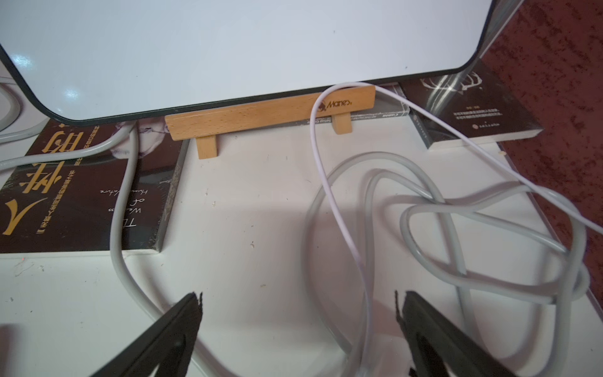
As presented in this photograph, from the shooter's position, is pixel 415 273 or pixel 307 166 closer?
pixel 415 273

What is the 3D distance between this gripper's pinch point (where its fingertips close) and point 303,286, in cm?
8.1

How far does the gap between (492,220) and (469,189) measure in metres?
0.034

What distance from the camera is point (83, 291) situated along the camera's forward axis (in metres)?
0.165

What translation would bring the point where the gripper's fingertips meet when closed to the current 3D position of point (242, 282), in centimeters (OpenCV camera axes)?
(-4.5, 2.3, 7.7)

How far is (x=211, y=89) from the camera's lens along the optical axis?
0.599ft

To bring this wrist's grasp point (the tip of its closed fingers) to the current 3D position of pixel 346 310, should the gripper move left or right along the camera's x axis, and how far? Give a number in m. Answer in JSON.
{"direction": "right", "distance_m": 0.037}

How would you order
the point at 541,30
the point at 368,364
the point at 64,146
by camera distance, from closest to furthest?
the point at 368,364 < the point at 64,146 < the point at 541,30

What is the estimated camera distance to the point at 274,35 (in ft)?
0.579

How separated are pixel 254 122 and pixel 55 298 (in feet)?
0.663

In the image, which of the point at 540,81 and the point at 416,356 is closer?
the point at 416,356

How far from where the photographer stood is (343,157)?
0.781 ft

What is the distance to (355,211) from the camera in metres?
0.204

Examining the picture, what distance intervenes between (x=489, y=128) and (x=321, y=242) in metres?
0.246

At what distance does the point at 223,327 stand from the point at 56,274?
14.4cm

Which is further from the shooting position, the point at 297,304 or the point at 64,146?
the point at 64,146

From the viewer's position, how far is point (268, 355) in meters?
0.150

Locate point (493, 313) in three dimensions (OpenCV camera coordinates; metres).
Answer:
(0.150, 0.092, 0.161)

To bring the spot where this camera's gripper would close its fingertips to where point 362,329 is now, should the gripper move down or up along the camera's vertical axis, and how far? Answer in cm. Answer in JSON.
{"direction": "down", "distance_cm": 4.9}

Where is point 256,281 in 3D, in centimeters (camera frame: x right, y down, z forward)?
(-3.3, 7.4, 17.3)

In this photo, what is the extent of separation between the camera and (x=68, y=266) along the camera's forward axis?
173 millimetres

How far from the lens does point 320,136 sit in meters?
0.251

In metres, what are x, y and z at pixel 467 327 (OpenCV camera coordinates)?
(0.128, 0.100, 0.158)

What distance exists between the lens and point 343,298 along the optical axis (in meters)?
0.166

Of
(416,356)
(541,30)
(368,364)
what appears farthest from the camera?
(541,30)

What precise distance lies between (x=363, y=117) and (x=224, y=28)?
17.5cm

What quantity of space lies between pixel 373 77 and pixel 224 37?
14.3 cm
